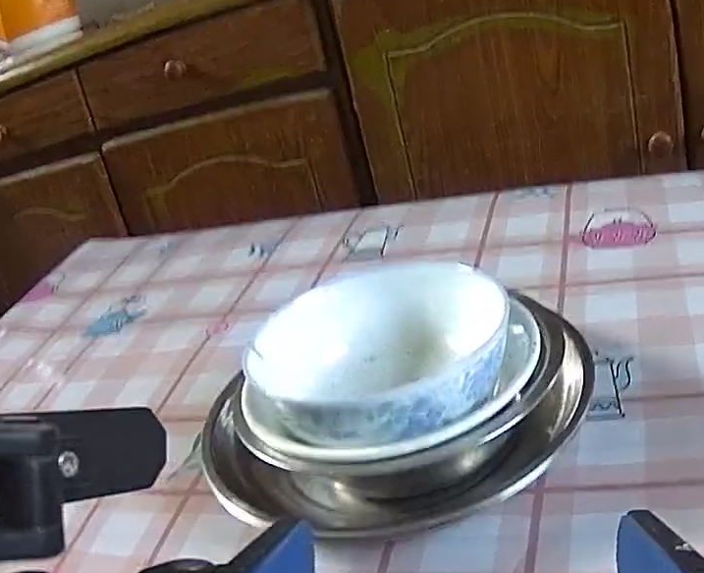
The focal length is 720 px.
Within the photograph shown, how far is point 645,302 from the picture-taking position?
1.459 ft

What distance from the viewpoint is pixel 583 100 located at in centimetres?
77.0

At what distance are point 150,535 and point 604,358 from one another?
0.910 feet

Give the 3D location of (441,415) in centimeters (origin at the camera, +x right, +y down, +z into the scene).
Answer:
(3.9, 5.7, 31.8)

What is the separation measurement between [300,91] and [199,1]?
17.9 cm

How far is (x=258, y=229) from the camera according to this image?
73.7 cm

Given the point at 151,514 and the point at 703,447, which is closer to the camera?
the point at 703,447

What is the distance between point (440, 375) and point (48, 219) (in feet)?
3.139

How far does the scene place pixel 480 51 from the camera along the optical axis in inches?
30.82

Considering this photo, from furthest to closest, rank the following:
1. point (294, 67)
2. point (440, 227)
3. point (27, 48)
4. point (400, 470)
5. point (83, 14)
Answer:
1. point (83, 14)
2. point (27, 48)
3. point (294, 67)
4. point (440, 227)
5. point (400, 470)

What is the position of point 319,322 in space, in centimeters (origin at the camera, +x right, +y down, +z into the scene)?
(-1.7, 1.9, 39.2)

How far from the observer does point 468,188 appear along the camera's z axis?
33.97 inches

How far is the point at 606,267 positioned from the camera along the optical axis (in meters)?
0.496

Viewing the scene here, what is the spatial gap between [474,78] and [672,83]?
0.220 m

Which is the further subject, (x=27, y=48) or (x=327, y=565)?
(x=27, y=48)

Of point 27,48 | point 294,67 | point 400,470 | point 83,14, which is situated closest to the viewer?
point 400,470

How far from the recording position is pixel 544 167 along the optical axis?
822mm

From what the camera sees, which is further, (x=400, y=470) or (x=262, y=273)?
(x=262, y=273)

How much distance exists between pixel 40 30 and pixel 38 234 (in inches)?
13.35

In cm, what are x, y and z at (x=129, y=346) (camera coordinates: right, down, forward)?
(-18.6, 4.7, 59.0)

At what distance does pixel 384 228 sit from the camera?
658 millimetres

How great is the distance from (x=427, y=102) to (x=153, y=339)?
43.1 centimetres

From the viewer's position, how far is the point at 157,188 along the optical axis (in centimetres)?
101.4
